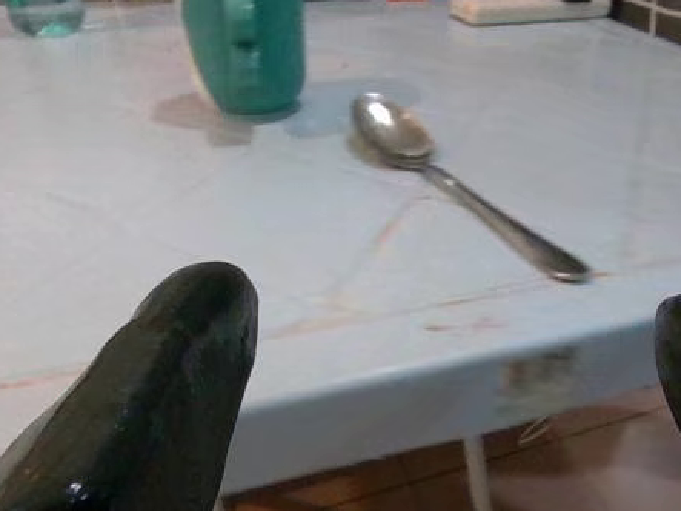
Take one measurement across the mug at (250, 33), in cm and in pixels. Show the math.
True size ~ 7.0 cm
Edges: (187, 35), (304, 32)
Size in the image = sqrt((304 - 187)**2 + (35 - 32)**2) = 117 px
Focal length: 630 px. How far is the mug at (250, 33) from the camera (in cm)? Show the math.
Depth = focal length * true size / size in the image = 630 * 7.0 / 117 = 37.7 cm
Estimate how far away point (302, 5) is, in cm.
39.3
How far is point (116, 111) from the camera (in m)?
0.424
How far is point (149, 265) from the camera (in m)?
0.267
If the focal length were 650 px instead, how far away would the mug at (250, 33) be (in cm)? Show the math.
Depth = focal length * true size / size in the image = 650 * 7.0 / 117 = 38.9 cm
